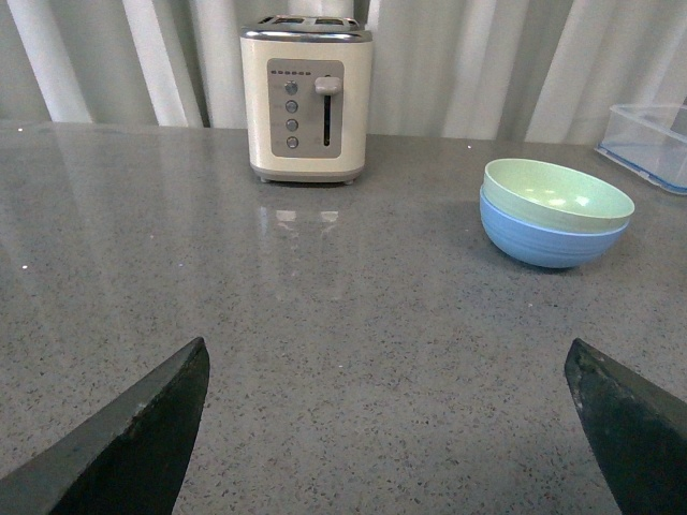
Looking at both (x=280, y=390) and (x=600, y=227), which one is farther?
(x=600, y=227)

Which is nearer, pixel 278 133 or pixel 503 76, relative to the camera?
pixel 278 133

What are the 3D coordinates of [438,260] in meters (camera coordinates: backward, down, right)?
(-0.422, -0.004, 0.094)

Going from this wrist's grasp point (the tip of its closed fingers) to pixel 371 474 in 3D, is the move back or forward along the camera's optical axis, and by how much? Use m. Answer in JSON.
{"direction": "forward", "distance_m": 0.123}

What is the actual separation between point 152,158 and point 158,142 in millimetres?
80

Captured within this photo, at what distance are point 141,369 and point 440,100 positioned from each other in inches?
25.94

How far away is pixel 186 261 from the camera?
0.402 metres

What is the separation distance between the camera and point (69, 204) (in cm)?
49.1

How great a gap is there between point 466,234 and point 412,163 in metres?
0.230

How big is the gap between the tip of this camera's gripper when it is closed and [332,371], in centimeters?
19.6

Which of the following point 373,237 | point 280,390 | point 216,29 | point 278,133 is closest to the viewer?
point 280,390

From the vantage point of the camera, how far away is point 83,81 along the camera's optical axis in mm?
732

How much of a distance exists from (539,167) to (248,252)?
0.324 meters

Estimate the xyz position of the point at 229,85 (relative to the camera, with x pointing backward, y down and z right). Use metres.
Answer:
(-0.714, -0.299, -0.191)

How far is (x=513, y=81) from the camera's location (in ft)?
2.404

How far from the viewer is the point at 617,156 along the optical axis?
2.345 ft

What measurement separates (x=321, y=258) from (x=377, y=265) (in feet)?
0.179

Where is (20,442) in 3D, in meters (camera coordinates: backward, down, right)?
(-0.234, 0.098, -0.177)

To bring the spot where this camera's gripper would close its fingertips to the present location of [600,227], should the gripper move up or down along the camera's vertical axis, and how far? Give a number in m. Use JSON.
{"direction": "up", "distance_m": 0.052}

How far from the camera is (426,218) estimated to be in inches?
19.64

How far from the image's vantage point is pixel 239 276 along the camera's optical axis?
38.5cm

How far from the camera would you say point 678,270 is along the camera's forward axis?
1.390 feet

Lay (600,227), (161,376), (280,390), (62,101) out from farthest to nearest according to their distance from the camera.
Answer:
(62,101) → (600,227) → (280,390) → (161,376)

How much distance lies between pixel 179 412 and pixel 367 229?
399mm

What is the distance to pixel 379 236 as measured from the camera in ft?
1.507

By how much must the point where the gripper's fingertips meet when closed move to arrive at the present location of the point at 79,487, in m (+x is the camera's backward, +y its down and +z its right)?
(0.043, 0.010, -0.045)
